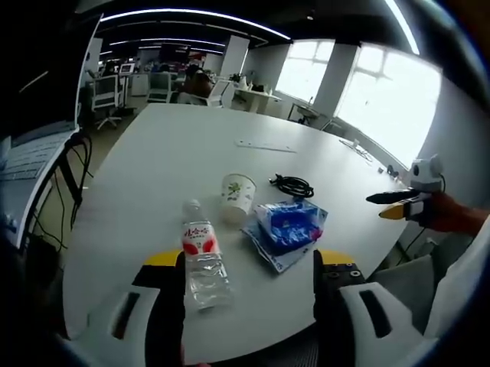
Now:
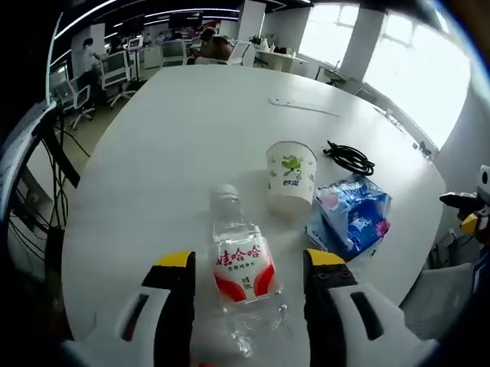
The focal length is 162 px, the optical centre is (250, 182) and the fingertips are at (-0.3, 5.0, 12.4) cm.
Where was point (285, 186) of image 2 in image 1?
[228, 201]
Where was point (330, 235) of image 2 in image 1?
[263, 235]
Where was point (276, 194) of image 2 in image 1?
[223, 206]
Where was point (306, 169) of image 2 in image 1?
[244, 191]
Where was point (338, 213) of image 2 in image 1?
[266, 218]
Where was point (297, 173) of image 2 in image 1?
[237, 193]
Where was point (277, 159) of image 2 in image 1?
[226, 185]
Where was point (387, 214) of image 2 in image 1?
[320, 224]
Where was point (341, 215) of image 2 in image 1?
[268, 220]
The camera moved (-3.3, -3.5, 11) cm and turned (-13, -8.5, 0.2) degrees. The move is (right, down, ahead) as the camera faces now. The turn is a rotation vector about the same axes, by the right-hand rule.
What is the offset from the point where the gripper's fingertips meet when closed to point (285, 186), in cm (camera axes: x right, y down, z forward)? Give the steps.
Match in image 1: (228, 201)
Lens distortion: small
Corrected for the turn = (228, 201) rotated by (13, 8.5, -0.2) degrees = (252, 164)
Parallax in x = 252 − 285 = -33 px
Pixels from centre = 252 − 250 = 2 px
Depth = (focal length × move right − pixels from centre × move ahead) ÷ parallax = (162 × (-3.3) − 2 × 11) ÷ (-33) = (-534.6 − 22) ÷ (-33) = -556.6 ÷ (-33) = 16.9 cm
Right of the camera ≈ 3.8 cm
Down from the camera ≈ 0.5 cm
Offset = (right, down, depth) − fingertips = (3.8, 0.5, 16.9) − (-0.3, 5.0, 12.4) = (4.1, -4.5, 4.5) cm
Would closing now pinch that exact spot? no
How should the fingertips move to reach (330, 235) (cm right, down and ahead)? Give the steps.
Match in image 1: (263, 235)
Lens distortion: too large to triangulate
Depth by eye ≈ 17.7 cm
Right of the camera ≈ 10.0 cm
Down from the camera ≈ 6.6 cm
Offset = (right, down, depth) − fingertips = (10.0, 6.6, 17.7) − (-0.3, 5.0, 12.4) = (10.3, 1.6, 5.3) cm
Would closing now pinch that exact spot? no
